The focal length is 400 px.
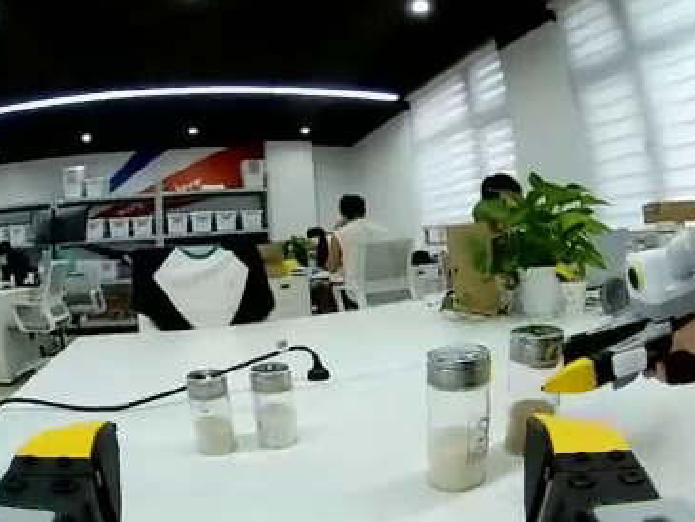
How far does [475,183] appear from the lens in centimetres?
352.7

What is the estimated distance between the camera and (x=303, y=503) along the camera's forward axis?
0.293 meters

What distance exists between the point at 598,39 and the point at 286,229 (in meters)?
4.246

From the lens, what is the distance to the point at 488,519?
0.247m

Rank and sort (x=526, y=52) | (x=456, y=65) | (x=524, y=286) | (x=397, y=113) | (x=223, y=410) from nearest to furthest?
(x=223, y=410)
(x=524, y=286)
(x=526, y=52)
(x=456, y=65)
(x=397, y=113)

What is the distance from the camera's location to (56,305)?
2.566 m

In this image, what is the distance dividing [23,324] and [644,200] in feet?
14.656

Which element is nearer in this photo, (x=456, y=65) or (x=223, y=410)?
(x=223, y=410)

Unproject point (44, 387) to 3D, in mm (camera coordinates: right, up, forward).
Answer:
(-526, -229, 529)

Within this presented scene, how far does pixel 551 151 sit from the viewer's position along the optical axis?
2.616 meters

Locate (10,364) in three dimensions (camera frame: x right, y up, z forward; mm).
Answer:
(-2649, -860, 2257)

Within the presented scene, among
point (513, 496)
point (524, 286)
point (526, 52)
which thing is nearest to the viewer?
point (513, 496)

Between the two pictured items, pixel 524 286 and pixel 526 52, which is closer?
pixel 524 286

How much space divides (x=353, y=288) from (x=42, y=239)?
288.7 cm

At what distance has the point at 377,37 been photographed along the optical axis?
129.20 inches

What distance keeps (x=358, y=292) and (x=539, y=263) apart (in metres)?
1.956

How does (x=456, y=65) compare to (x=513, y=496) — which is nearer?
(x=513, y=496)

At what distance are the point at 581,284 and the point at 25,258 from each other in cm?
444.7

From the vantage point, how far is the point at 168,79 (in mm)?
3518

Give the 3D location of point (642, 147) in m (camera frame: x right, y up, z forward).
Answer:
(1.825, 0.669, 1.895)

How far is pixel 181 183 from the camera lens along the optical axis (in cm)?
492.4

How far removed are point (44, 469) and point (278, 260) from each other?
2970 millimetres

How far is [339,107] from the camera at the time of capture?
199.75 inches
